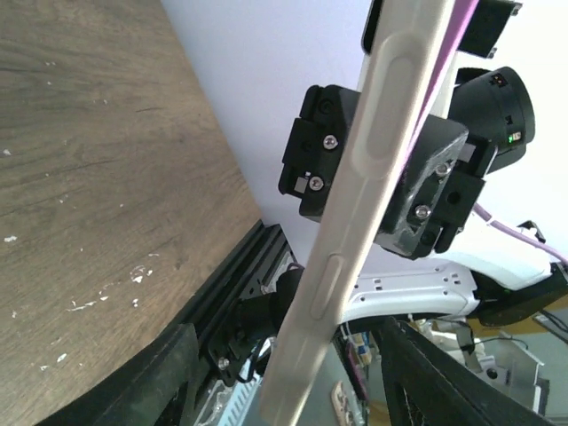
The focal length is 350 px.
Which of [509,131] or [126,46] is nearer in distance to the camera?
[509,131]

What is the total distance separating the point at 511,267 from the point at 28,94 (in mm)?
529

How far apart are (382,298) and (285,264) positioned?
0.336 metres

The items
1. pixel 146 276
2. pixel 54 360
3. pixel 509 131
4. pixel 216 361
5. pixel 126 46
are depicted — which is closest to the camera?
pixel 509 131

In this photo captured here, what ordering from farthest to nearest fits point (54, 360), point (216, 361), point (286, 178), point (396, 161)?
point (216, 361)
point (54, 360)
point (286, 178)
point (396, 161)

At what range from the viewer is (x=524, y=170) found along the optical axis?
65.0cm

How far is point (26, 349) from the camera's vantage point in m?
0.262

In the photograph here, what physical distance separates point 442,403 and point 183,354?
56 millimetres

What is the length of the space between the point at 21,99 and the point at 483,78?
0.394 m

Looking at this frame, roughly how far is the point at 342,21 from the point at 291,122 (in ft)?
0.683

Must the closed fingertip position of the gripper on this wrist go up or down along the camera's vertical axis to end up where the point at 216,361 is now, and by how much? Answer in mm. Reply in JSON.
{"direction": "down", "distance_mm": 149}

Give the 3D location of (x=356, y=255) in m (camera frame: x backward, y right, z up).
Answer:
(-0.074, 0.015, -0.008)

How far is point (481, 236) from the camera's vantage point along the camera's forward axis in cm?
34.5

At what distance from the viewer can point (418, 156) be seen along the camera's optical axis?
0.123 metres

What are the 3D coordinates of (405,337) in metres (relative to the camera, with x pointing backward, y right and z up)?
(-0.079, 0.027, -0.028)

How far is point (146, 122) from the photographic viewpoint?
48.7 centimetres

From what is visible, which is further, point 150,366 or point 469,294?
point 469,294

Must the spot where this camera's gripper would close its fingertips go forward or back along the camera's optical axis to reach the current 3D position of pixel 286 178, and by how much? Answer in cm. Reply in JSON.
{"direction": "forward", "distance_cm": 10.6}

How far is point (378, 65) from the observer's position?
62 millimetres

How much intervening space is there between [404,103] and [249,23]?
716mm

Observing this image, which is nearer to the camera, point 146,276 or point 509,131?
point 509,131

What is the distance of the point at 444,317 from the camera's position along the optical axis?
1.517 feet

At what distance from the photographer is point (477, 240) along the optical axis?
346 millimetres

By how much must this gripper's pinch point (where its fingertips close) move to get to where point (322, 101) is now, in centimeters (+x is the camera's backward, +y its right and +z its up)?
(-8.4, 1.7, 9.4)

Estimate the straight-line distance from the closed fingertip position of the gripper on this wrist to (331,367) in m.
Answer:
0.778

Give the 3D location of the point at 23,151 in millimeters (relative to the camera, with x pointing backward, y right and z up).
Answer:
(-311, -239, 59)

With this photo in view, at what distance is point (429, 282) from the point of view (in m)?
0.451
